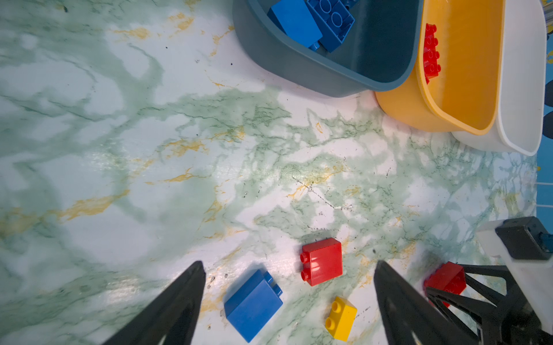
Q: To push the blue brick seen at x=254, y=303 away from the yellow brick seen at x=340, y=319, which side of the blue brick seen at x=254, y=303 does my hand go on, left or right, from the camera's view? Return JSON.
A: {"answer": "right"}
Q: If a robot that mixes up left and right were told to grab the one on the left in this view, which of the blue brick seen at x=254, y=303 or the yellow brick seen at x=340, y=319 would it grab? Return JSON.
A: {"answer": "the yellow brick"}
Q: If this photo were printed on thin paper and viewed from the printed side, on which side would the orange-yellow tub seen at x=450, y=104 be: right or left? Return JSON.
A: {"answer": "right"}
